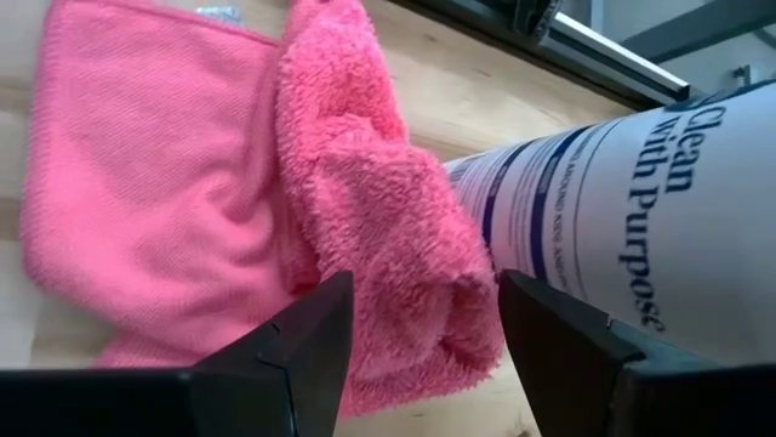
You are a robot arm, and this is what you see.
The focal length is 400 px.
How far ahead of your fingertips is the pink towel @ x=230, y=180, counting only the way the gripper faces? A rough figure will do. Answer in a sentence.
For the fingertips to be even with the pink towel @ x=230, y=180, the arm must advance 0.07 m.
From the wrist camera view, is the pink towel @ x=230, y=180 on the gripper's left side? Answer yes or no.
Yes.
